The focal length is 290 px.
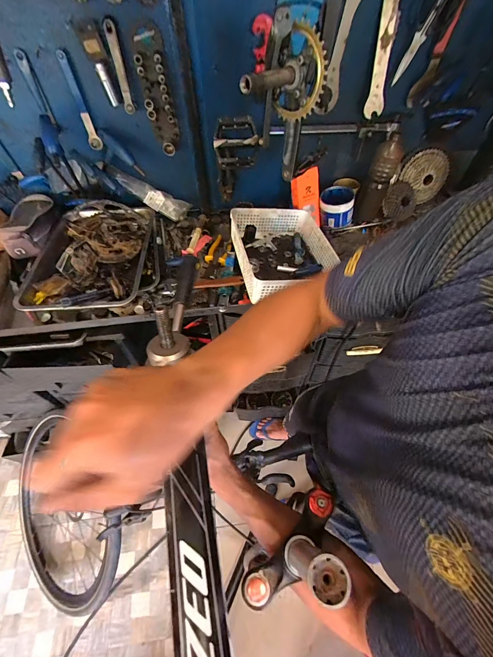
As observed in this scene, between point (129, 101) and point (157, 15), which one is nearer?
point (157, 15)

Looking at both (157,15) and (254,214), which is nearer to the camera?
(157,15)

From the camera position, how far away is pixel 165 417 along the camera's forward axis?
0.696 feet

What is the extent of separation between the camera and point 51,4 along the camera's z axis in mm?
571

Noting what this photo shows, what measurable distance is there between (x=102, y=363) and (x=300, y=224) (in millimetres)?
732

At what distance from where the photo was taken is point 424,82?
0.76m

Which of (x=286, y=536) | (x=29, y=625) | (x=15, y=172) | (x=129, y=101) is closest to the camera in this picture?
(x=286, y=536)

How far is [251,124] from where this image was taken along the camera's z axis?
629 mm

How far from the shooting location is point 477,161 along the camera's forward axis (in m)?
0.96

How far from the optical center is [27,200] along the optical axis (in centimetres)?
84.1

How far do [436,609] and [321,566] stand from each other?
0.09 m

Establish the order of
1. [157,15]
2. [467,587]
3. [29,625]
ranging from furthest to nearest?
[29,625] > [157,15] > [467,587]

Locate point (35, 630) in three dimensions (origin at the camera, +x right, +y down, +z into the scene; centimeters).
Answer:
(-76.5, 109.8, 104.5)

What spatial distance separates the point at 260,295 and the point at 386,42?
0.68 metres

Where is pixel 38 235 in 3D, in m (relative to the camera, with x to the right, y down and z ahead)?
(-0.558, -0.250, 0.770)

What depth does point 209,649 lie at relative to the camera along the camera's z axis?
21.8cm

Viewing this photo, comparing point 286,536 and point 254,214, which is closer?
point 286,536

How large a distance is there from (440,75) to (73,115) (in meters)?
0.93

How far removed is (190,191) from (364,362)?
35.42 inches

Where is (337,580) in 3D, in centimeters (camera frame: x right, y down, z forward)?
(6.2, 17.2, 19.7)

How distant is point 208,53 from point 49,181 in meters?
0.53

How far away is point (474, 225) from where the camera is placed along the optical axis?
8.37 inches

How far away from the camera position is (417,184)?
0.94 metres
